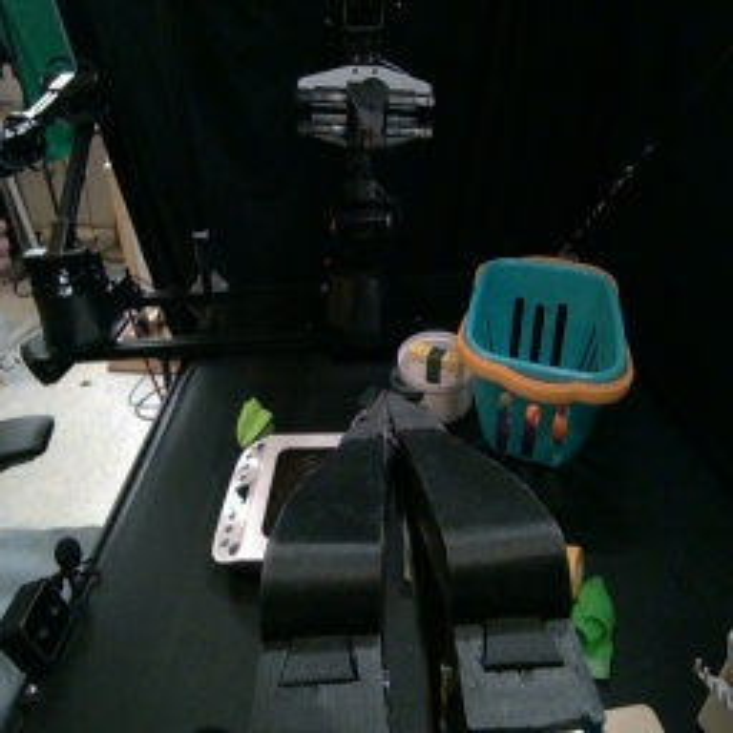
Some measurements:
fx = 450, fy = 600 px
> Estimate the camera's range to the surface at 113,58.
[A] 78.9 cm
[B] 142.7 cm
[A]
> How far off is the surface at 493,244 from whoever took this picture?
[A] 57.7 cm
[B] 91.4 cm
[B]
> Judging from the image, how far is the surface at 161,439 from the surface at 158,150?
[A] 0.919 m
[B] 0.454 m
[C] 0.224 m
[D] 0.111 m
[B]
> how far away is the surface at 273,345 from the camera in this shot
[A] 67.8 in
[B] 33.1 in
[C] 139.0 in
[B]
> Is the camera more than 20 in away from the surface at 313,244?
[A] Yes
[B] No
[A]
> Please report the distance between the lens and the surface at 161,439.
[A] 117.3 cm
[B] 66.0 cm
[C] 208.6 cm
[B]
